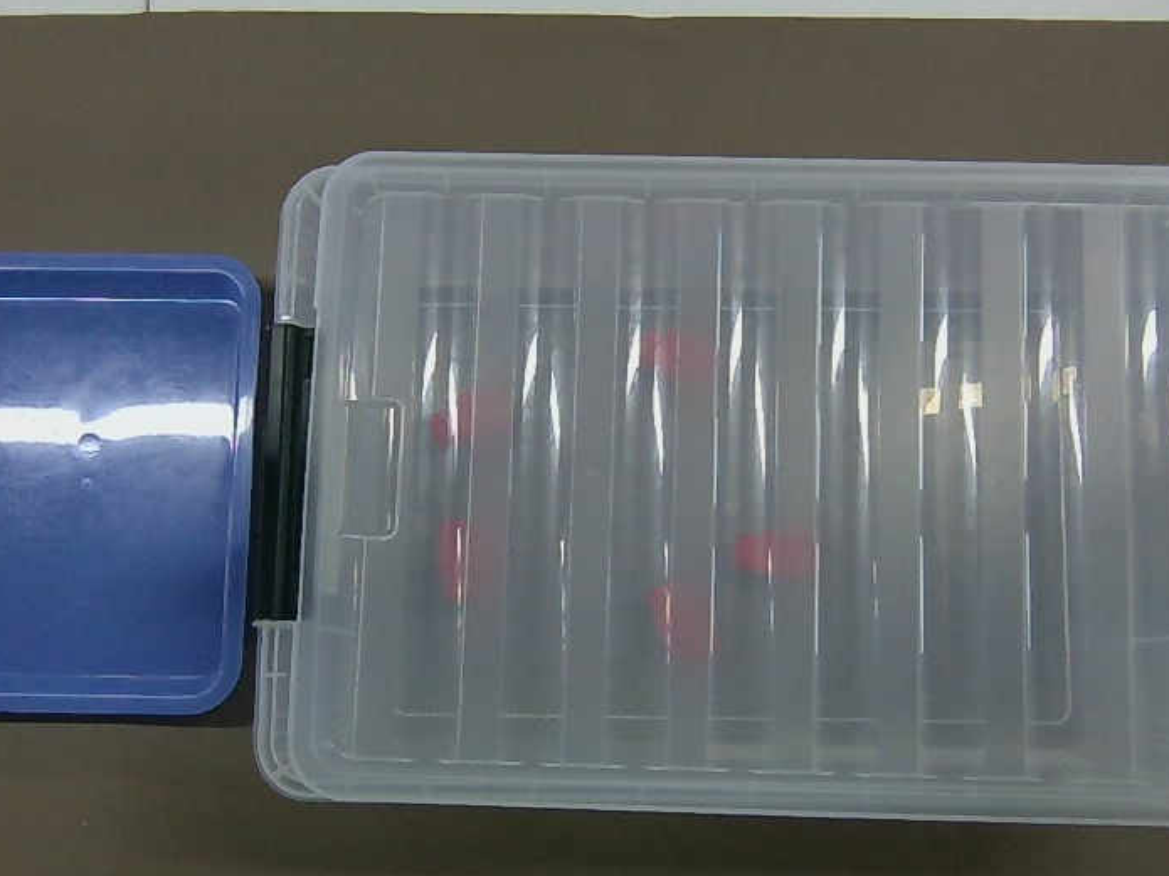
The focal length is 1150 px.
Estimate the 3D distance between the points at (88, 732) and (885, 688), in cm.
56.9
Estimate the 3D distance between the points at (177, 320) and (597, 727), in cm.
46.8
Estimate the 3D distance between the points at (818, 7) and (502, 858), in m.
0.69
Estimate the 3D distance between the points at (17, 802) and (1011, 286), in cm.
76.5
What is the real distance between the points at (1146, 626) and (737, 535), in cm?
25.1
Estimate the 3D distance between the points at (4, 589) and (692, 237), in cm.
56.3
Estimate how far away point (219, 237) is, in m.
0.88
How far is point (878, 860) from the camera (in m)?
0.83
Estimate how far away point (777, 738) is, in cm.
66.8
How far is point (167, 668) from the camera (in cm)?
83.9
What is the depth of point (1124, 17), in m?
0.90
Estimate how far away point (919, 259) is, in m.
0.69
